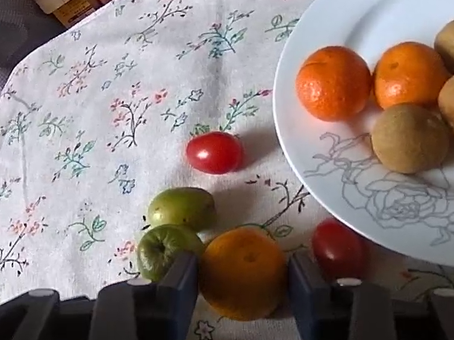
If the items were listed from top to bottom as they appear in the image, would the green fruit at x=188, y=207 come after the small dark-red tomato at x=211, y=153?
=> Yes.
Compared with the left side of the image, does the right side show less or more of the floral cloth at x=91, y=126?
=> Less.
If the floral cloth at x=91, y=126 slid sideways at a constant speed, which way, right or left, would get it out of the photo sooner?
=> Left.
